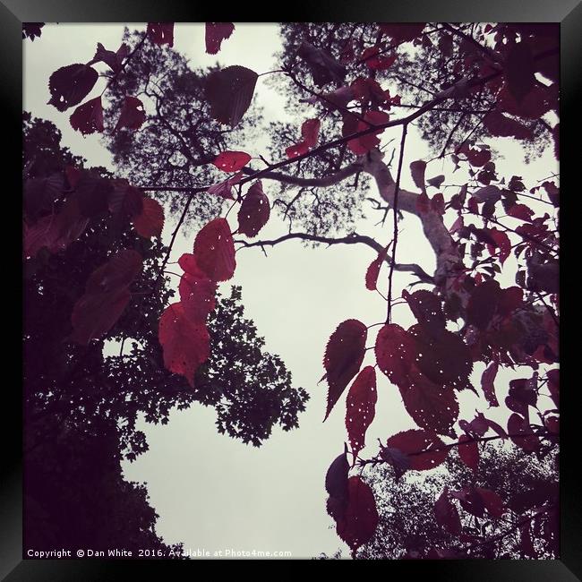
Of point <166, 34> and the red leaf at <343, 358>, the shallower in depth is the red leaf at <343, 358>.
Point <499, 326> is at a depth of 80.8 cm.
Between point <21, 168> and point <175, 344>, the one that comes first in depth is point <175, 344>.
